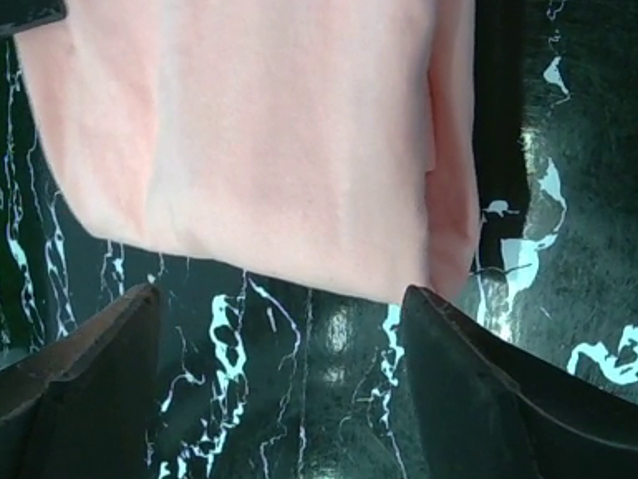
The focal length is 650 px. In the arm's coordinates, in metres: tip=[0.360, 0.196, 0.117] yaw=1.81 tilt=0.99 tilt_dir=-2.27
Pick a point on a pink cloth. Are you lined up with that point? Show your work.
Pink cloth: at (249, 90)
Going straight down, the gripper lands at: (440, 254)
Error right in the image: about -0.077 m
Error up in the image: about 0.054 m
Image right, in the arm's axes = (cos(yaw), sin(yaw)) = (cos(1.81), sin(1.81)) = (-0.237, 0.972)
Image up, in the arm's axes = (-sin(yaw), cos(yaw)) = (-0.972, -0.237)
Move = error right * image right + error up * image up = -0.077 * (-0.237, 0.972) + 0.054 * (-0.972, -0.237) = (-0.034, -0.088) m
New position = tip + move = (0.360, 0.196) + (-0.034, -0.088) = (0.326, 0.108) m
Distance to move = sqrt((-0.034)^2 + (-0.088)^2) = 0.094 m
Lined up (within 0.02 m)? 0.094 >= 0.02, so no
